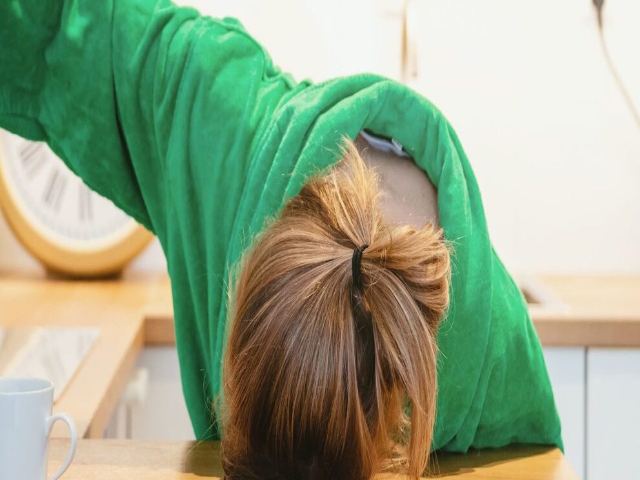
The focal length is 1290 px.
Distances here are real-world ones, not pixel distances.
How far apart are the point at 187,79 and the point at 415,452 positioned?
47cm

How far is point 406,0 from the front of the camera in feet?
7.76

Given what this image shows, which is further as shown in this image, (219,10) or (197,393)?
(219,10)

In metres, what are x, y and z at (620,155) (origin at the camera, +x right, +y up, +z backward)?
(0.55, 0.16, -2.40)

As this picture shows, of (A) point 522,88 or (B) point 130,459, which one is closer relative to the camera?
(B) point 130,459

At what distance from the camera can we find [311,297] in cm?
90

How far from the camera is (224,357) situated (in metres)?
0.96

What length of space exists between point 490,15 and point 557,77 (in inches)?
6.6

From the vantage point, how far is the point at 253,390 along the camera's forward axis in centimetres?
91

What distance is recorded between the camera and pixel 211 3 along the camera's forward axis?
236 centimetres

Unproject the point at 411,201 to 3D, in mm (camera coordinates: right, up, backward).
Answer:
(79, 33, -1106)

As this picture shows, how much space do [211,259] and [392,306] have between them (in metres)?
0.34

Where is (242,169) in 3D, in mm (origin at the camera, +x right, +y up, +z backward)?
(-72, 65, -1187)

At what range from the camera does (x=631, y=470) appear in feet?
6.37

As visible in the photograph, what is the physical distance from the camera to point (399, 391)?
92cm

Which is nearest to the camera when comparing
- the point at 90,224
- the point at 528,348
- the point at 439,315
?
the point at 439,315

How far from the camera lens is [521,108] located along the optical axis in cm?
239

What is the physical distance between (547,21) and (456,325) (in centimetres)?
143

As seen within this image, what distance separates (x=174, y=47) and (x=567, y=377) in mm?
944

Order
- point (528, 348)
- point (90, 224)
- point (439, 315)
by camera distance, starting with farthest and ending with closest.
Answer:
1. point (90, 224)
2. point (528, 348)
3. point (439, 315)

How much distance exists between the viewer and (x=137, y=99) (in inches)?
49.8

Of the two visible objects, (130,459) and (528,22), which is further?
(528,22)

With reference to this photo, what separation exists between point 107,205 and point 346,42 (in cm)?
53
